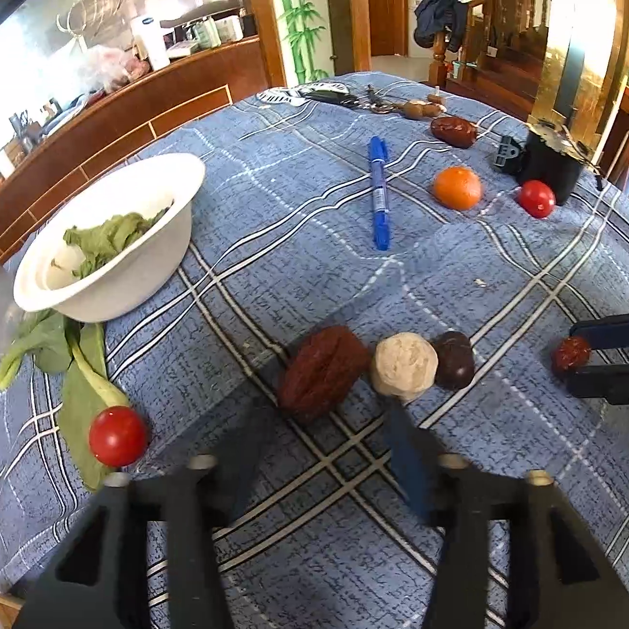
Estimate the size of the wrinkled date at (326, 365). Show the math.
Actual size ≈ 4.2 cm
Endpoints: (290, 414), (352, 333)
Size in the image = √((352 − 290)² + (414 − 333)²) = 102 px
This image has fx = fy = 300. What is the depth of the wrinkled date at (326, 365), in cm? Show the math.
Distance from the camera = focal length × actual size / size in the image = 300 × 4.2 / 102 = 12.4 cm
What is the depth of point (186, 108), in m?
0.497
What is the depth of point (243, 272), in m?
0.169
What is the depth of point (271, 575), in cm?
9.2
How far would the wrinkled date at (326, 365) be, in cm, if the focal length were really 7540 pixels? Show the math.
Distance from the camera = focal length × actual size / size in the image = 7540 × 4.2 / 102 = 310.5 cm
